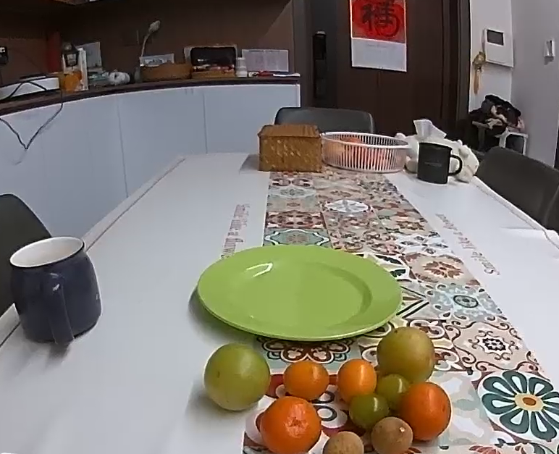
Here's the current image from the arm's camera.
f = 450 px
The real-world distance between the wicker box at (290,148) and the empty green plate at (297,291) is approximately 0.670 metres.
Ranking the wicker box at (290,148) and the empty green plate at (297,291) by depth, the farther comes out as the wicker box.
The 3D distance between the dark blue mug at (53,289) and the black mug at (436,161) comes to 0.968 metres.
